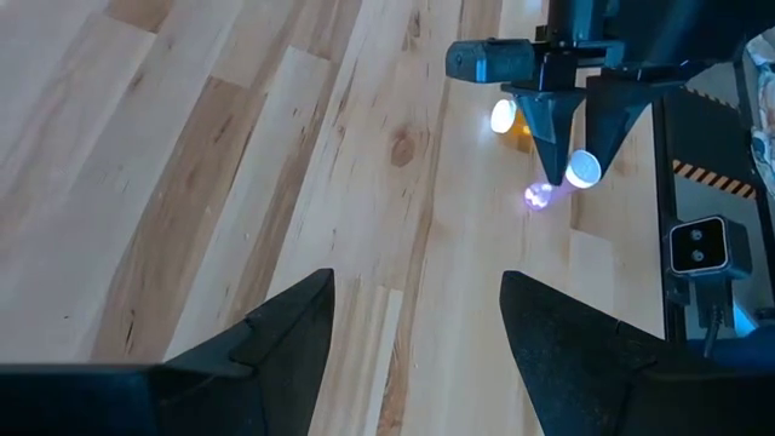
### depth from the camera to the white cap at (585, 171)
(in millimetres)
273 mm

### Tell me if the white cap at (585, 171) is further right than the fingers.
yes

